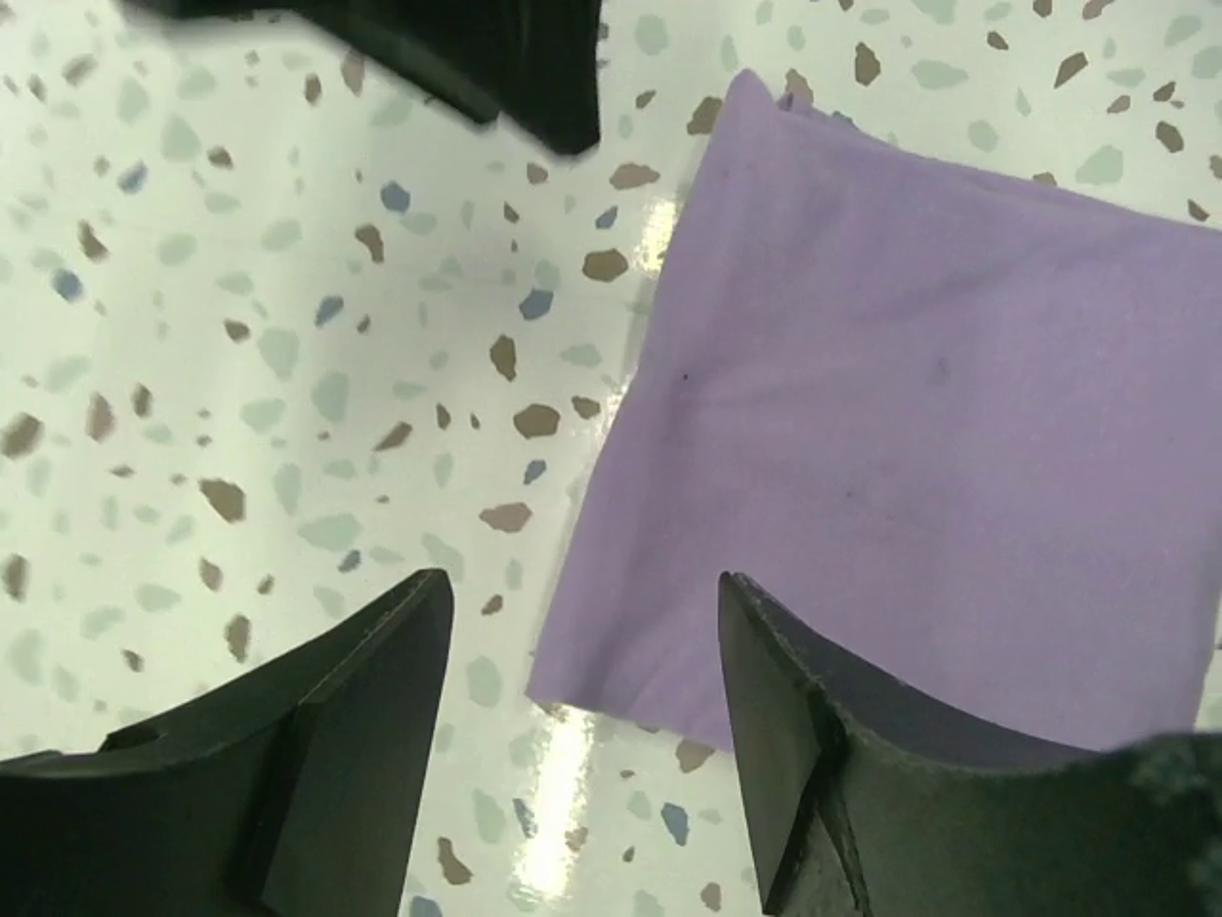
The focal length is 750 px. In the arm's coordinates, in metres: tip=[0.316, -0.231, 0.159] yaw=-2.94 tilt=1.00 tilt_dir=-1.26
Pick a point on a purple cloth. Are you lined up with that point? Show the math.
Purple cloth: at (923, 402)
Going straight down, the gripper lands at: (657, 580)
Error right in the picture ≈ 0.104 m
Error up in the picture ≈ 0.070 m
Picture right, in the arm's axes = (cos(yaw), sin(yaw)) = (cos(-2.94), sin(-2.94)) = (-0.980, -0.200)
Picture up, in the arm's axes = (-sin(yaw), cos(yaw)) = (0.200, -0.980)
Move = error right × picture right + error up × picture up = 0.104 × (-0.980, -0.200) + 0.070 × (0.200, -0.980) = (-0.088, -0.089) m
Target = tip + move = (0.316, -0.231) + (-0.088, -0.089) = (0.228, -0.320) m
Distance to move = √((-0.088)² + (-0.089)²) = 0.125 m
Lined up (within 0.02 m)? 0.125 ≥ 0.02, so no
